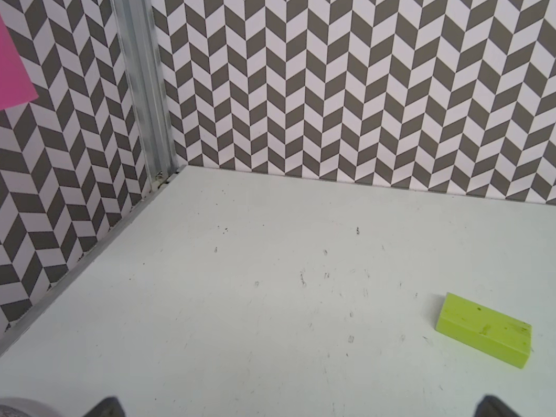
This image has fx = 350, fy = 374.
Q: Estimate the lime block at (484, 330)'s real width, not how big it looks in the image. Reply in plain English.
A: I'd say 3.2 cm.
Q: Camera-to-lime block at (484, 330) range? Reply in plain English.
A: It's about 25.9 cm away.
